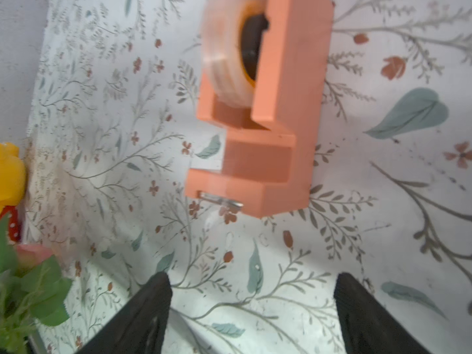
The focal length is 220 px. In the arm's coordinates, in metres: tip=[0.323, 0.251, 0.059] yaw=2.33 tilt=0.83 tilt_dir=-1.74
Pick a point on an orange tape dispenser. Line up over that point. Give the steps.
Orange tape dispenser: pixel (267, 14)
Spot straight below the gripper: (295, 263)
Gap right in the image ≈ 0.016 m, ignoring height (the point only appears left of the landing spot because of the viewpoint)
Gap up in the image ≈ 0.103 m
Image right, in the arm's axes = (cos(yaw), sin(yaw)) = (cos(2.33), sin(2.33)) = (-0.688, 0.725)
Image up, in the arm's axes = (-sin(yaw), cos(yaw)) = (-0.725, -0.688)
Move = gap right × image right + gap up × image up = 0.016 × (-0.688, 0.725) + 0.103 × (-0.725, -0.688) = (-0.086, -0.059) m
New position = tip + move = (0.323, 0.251) + (-0.086, -0.059) = (0.237, 0.192) m
Length of the move = √((-0.086)² + (-0.059)²) = 0.104 m
Lined up before moving (within 0.02 m)? 0.104 ≥ 0.02, so no
